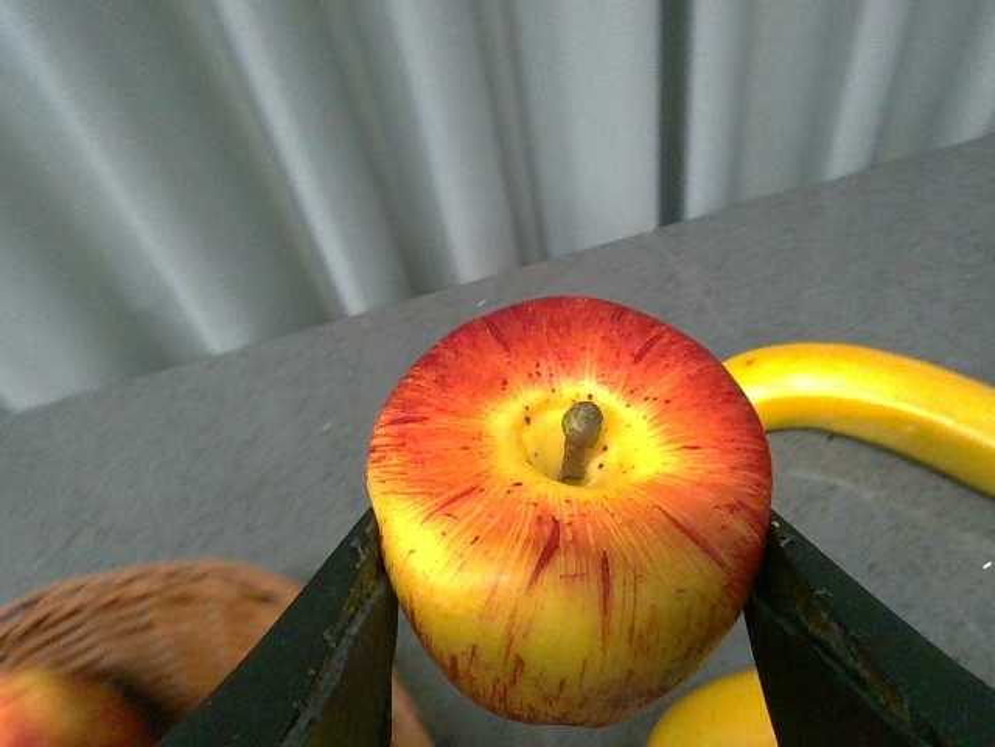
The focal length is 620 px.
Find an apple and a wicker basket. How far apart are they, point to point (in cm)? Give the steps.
Apple: at (568, 467), depth ≈ 9.0 cm
Wicker basket: at (160, 629), depth ≈ 22.3 cm
Offset in the image plane ≈ 15.3 cm
Depth offset = 22.3 − 9.0 = 13.3 cm
Total distance = √(offset in the image plane² + depth offset²) = √(15.3² + 13.3²) = 20.3 cm
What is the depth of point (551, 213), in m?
0.480
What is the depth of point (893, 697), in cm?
6.2
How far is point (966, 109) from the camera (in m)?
0.479
